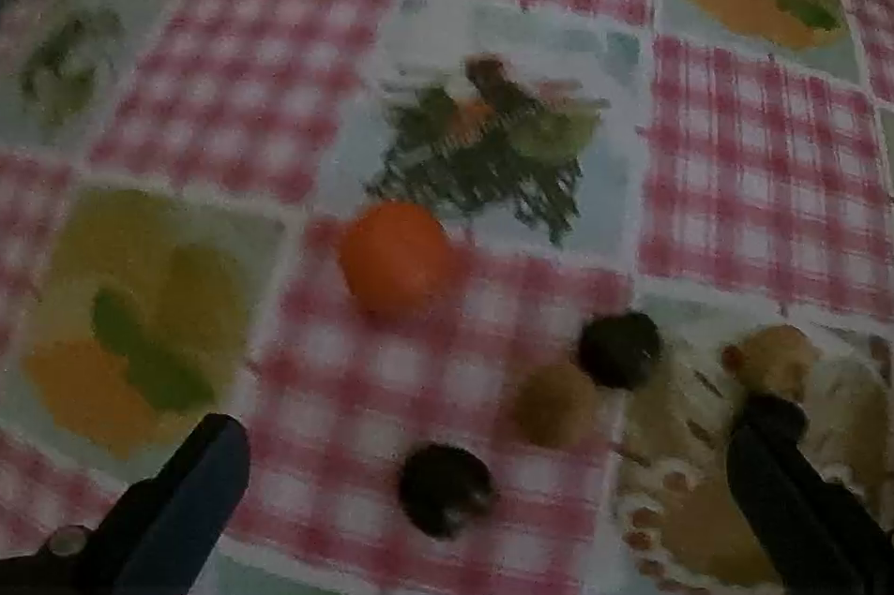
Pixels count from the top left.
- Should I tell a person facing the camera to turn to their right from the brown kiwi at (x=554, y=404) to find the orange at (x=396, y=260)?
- yes
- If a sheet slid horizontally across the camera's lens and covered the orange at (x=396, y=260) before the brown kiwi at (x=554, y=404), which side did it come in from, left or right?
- left
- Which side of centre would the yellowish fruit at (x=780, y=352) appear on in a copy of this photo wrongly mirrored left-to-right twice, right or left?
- right
